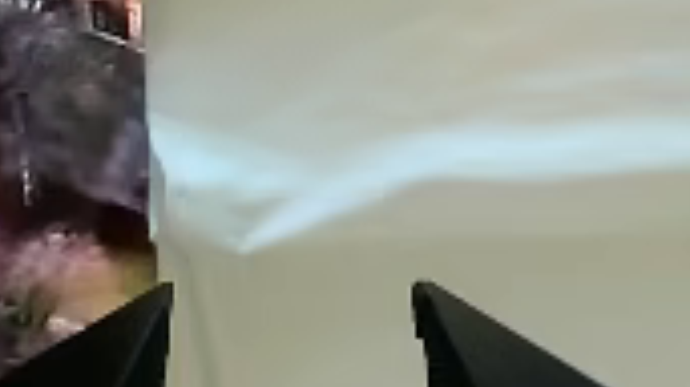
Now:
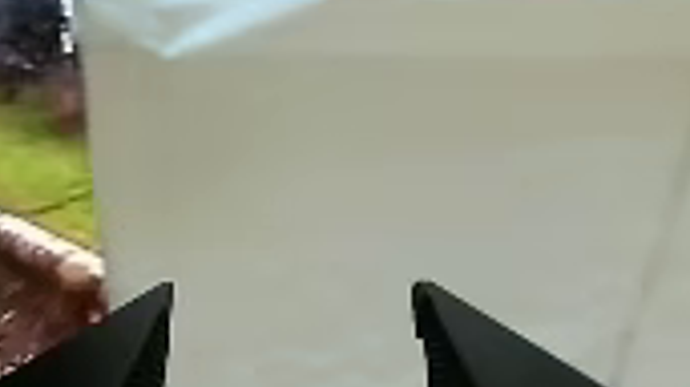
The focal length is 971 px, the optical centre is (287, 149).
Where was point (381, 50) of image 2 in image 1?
[463, 236]
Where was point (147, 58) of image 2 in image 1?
[222, 252]
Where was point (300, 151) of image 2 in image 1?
[380, 342]
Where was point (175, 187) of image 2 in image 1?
[252, 382]
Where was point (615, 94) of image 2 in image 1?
out of view
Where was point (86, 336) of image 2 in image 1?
on the gripper
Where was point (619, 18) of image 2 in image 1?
out of view
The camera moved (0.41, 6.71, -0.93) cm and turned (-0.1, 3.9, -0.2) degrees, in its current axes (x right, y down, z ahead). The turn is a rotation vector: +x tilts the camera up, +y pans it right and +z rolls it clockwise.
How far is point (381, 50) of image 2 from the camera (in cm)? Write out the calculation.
Same point in image 1: (463, 236)
Lens distortion: small
Corrected for the turn = (463, 236) rotated by (0.1, -3.9, 0.2) degrees = (395, 234)
Disparity in y = 234 - 50 = 184 px
Pixels from centre = 234 - 149 = 85 px
Depth = (focal length * move down - pixels from centre * move ahead) / disparity = (971 * 6.71 - 85 * (-0.93)) / 184 = (6515.41 - (-79.05)) / 184 = 6594.46 / 184 = 35.8 cm
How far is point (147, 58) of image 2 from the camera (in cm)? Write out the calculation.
Same point in image 1: (222, 252)
Lens distortion: small
Corrected for the turn = (222, 252) rotated by (0.1, -3.9, 0.2) degrees = (155, 251)
Disparity in y = 251 - 58 = 193 px
Pixels from centre = 251 - 149 = 102 px
Depth = (focal length * move down - pixels from centre * move ahead) / disparity = (971 * 6.71 - 102 * (-0.93)) / 193 = (6515.41 - (-94.86)) / 193 = 6610.27 / 193 = 34.3 cm
